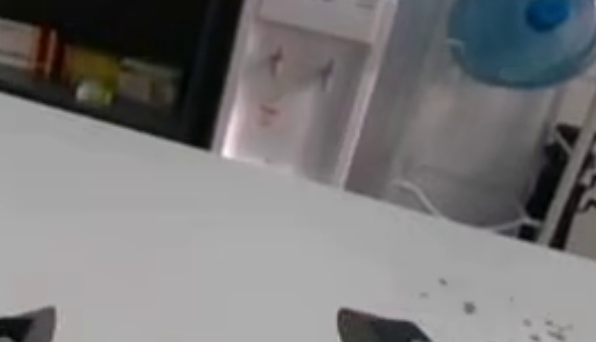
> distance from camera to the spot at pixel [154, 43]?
roughly 192 cm
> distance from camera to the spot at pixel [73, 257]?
roughly 43 cm
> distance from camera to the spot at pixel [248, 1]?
roughly 151 cm
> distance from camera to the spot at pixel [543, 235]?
roughly 169 cm
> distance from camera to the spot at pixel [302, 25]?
roughly 152 cm
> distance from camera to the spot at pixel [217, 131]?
roughly 162 cm
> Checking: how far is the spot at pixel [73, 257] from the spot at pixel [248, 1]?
roughly 116 cm
